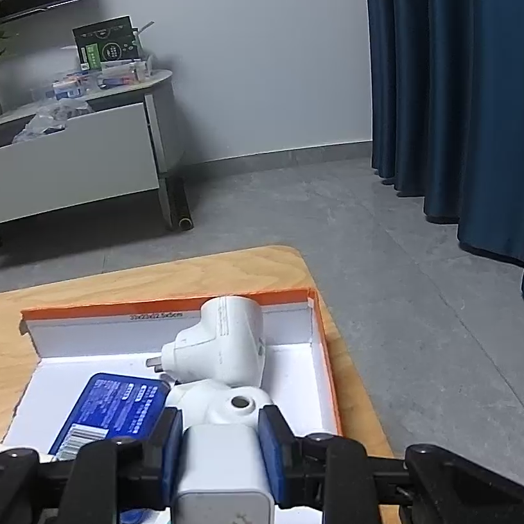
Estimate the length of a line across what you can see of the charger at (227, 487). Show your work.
True size: about 1.9 cm
Opposite edges: (176, 487), (268, 487)
Size in pixels = 268 - 176 = 92 px
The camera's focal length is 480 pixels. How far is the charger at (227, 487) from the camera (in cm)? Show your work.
Distance = focal length * true size / size in pixels = 480 * 1.9 / 92 = 9.9 cm
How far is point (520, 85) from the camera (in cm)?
81.0
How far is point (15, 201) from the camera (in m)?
1.19
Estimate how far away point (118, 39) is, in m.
1.30
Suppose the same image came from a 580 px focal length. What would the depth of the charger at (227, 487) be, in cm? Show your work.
Distance = focal length * true size / size in pixels = 580 * 1.9 / 92 = 12.0 cm
